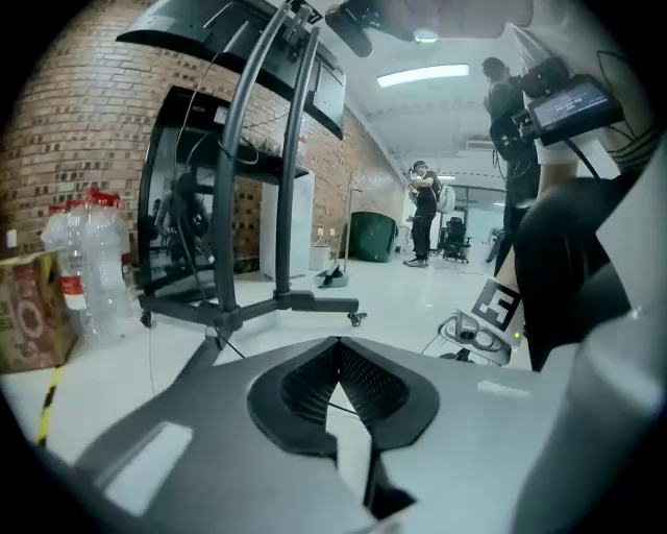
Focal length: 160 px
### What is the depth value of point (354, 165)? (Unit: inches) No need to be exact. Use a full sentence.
In this image, the depth of point (354, 165) is roughly 86 inches.

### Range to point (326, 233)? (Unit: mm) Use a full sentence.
The depth of point (326, 233) is 1956 millimetres.

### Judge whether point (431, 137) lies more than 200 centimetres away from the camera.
yes

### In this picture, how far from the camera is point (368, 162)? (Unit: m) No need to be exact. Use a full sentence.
Point (368, 162) is at a depth of 2.53 metres.

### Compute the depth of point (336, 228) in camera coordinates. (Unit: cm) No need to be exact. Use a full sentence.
Point (336, 228) is at a depth of 210 centimetres.

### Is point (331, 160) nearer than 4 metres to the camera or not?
yes

